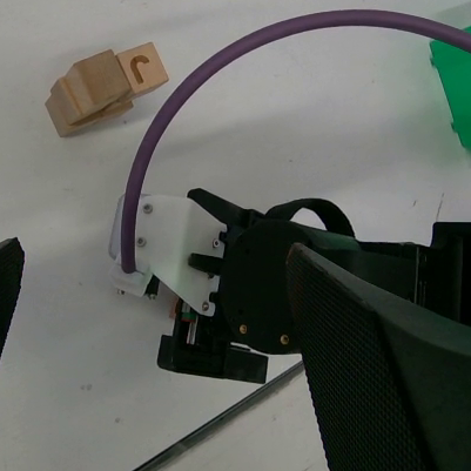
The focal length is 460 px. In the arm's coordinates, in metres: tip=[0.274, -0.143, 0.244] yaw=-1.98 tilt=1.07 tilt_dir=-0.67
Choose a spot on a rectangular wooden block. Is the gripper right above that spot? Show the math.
Rectangular wooden block: pixel (141, 64)
Going straight down, the gripper lands at: (36, 248)
Gap right in the image ≈ 0.051 m
Gap up in the image ≈ 0.127 m
Image right, in the arm's axes = (cos(yaw), sin(yaw)) = (cos(-1.98), sin(-1.98)) = (-0.398, -0.917)
Image up, in the arm's axes = (-sin(yaw), cos(yaw)) = (0.917, -0.398)
Move = gap right × image right + gap up × image up = 0.051 × (-0.398, -0.917) + 0.127 × (0.917, -0.398) = (0.096, -0.097) m
Goal = tip + move = (0.274, -0.143) + (0.096, -0.097) = (0.370, -0.240) m
Distance to move = √(0.096² + (-0.097)²) = 0.136 m
Lined up (within 0.02 m)? 0.136 ≥ 0.02, so no
